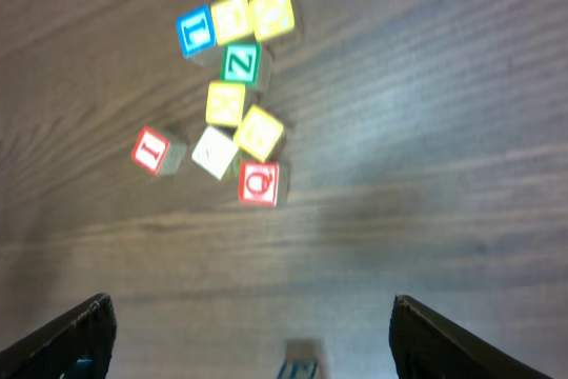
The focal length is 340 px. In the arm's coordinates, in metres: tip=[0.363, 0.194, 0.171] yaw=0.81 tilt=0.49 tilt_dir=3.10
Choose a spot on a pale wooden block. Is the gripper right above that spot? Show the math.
Pale wooden block: pixel (159, 152)
Where the gripper would land: (328, 218)
Gap right in the picture ≈ -0.135 m
Gap up in the picture ≈ 0.051 m
Picture right, in the arm's axes = (cos(yaw), sin(yaw)) = (cos(0.81), sin(0.81)) = (0.689, 0.724)
Picture up, in the arm's axes = (-sin(yaw), cos(yaw)) = (-0.724, 0.689)
Move = gap right × picture right + gap up × picture up = -0.135 × (0.689, 0.724) + 0.051 × (-0.724, 0.689) = (-0.130, -0.063) m
New position = tip + move = (0.363, 0.194) + (-0.130, -0.063) = (0.233, 0.131) m
Distance to move = √((-0.130)² + (-0.063)²) = 0.144 m
Lined up (within 0.02 m)? 0.144 ≥ 0.02, so no
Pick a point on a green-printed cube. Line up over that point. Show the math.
Green-printed cube: pixel (247, 58)
Where the gripper would land: (328, 218)
Gap right in the picture ≈ -0.058 m
Gap up in the picture ≈ 0.119 m
Picture right, in the arm's axes = (cos(yaw), sin(yaw)) = (cos(0.81), sin(0.81)) = (0.689, 0.724)
Picture up, in the arm's axes = (-sin(yaw), cos(yaw)) = (-0.724, 0.689)
Move = gap right × picture right + gap up × picture up = -0.058 × (0.689, 0.724) + 0.119 × (-0.724, 0.689) = (-0.126, 0.040) m
New position = tip + move = (0.363, 0.194) + (-0.126, 0.040) = (0.237, 0.234) m
Distance to move = √((-0.126)² + 0.040²) = 0.132 m
Already lined up (within 0.02 m)? 0.132 ≥ 0.02, so no
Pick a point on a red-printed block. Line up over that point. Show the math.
Red-printed block: pixel (261, 175)
Where the gripper would land: (328, 218)
Gap right in the picture ≈ -0.046 m
Gap up in the picture ≈ 0.034 m
Picture right, in the arm's axes = (cos(yaw), sin(yaw)) = (cos(0.81), sin(0.81)) = (0.689, 0.724)
Picture up, in the arm's axes = (-sin(yaw), cos(yaw)) = (-0.724, 0.689)
Move = gap right × picture right + gap up × picture up = -0.046 × (0.689, 0.724) + 0.034 × (-0.724, 0.689) = (-0.056, -0.010) m
New position = tip + move = (0.363, 0.194) + (-0.056, -0.010) = (0.307, 0.184) m
Distance to move = √((-0.056)² + (-0.010)²) = 0.057 m
Already lined up (within 0.02 m)? 0.057 ≥ 0.02, so no
